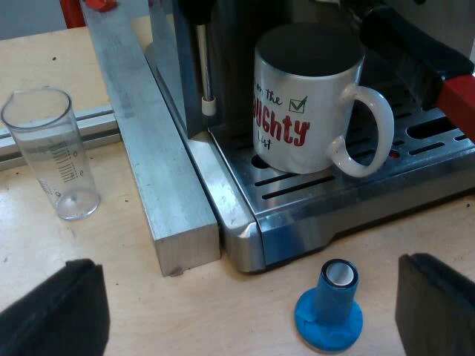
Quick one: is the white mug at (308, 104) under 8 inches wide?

Yes

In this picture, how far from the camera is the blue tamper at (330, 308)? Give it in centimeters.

Roughly 31.0 centimeters

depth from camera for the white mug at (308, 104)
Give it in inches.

Roughly 12.8 inches

